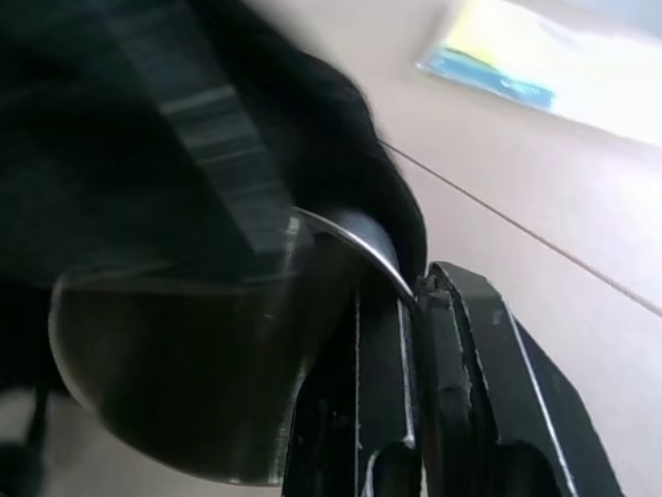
Estimate the distance that separates the spot at (458, 57) and the spot at (139, 365). I need it in cm. 26.8
Need depth of the spot at (399, 390) from the camera. I need it in cm. 6.2
nearer the camera? the spot at (458, 57) or the spot at (479, 297) spot at (479, 297)
